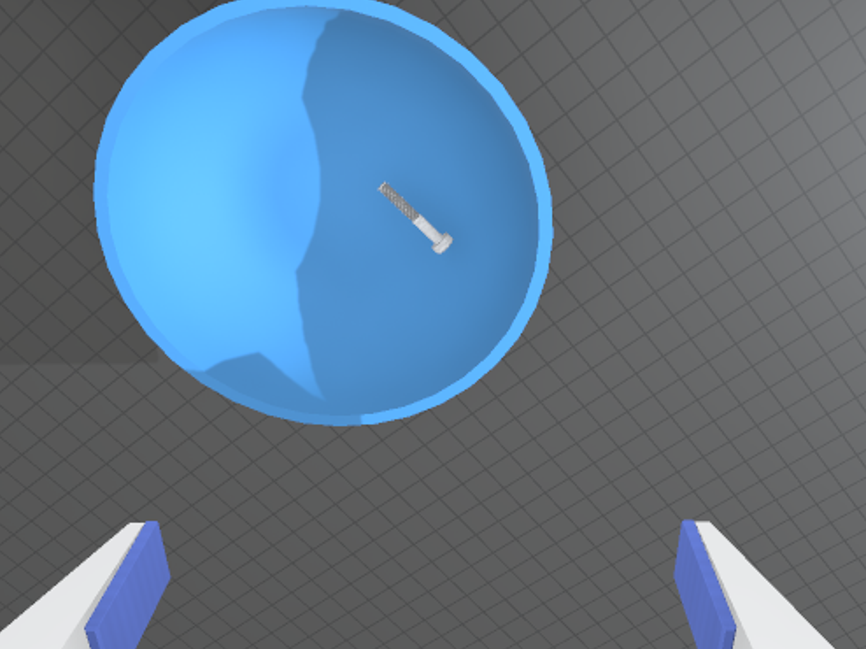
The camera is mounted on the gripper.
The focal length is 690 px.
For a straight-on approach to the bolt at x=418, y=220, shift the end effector four millimetres left and forty-five millimetres up.
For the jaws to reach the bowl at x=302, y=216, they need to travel thirty-five millimetres left, forty-four millimetres up and seventy millimetres forward.
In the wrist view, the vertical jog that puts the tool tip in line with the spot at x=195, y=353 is eighteen millimetres up.
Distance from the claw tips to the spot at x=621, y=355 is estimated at ninety millimetres.
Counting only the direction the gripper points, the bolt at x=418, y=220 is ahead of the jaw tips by sixty-four millimetres.
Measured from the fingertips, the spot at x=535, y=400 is seventy-nine millimetres away.
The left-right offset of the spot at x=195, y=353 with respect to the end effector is fifty-seven millimetres left.
